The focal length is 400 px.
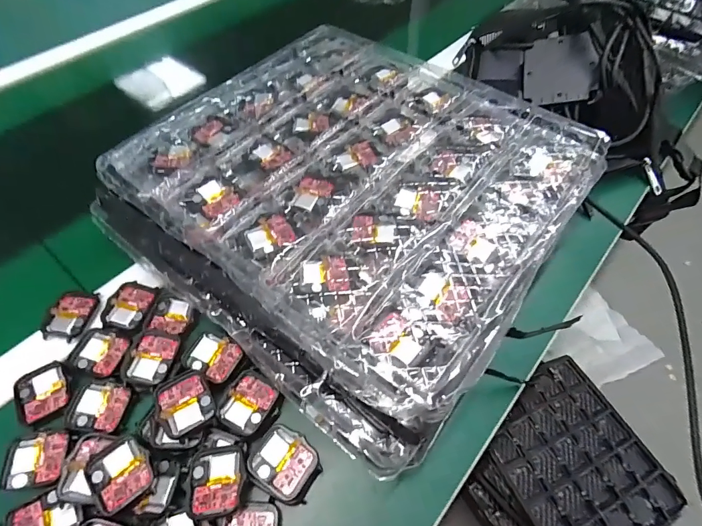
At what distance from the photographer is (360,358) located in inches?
10.53

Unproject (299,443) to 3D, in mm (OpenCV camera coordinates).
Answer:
(-36, 128, 283)

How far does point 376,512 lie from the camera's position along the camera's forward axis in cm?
30.6

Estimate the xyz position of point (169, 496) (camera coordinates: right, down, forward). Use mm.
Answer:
(-120, 155, 265)

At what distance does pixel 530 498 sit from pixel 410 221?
27.01 inches

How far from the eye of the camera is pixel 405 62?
1.467 feet

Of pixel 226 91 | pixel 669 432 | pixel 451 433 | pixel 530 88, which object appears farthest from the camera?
pixel 669 432

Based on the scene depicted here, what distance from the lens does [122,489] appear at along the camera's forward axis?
0.875 ft

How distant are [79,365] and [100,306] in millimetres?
53

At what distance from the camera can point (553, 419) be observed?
830mm

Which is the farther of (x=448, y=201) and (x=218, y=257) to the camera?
(x=448, y=201)

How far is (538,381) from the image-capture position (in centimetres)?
88.1

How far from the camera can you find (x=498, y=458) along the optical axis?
779 mm

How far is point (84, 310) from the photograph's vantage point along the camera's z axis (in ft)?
1.14

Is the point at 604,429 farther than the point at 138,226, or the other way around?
the point at 604,429

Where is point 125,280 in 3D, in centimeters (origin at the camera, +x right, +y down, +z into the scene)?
(-20.6, 1.6, 36.6)

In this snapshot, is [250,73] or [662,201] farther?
[662,201]

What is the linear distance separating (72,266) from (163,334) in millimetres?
145

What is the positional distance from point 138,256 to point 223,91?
191 millimetres

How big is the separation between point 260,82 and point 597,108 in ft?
1.34

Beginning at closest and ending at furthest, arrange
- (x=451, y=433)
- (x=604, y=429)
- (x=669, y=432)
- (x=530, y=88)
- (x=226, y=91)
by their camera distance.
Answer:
(x=451, y=433), (x=226, y=91), (x=530, y=88), (x=604, y=429), (x=669, y=432)

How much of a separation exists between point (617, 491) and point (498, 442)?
223mm

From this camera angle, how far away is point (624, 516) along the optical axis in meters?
0.72
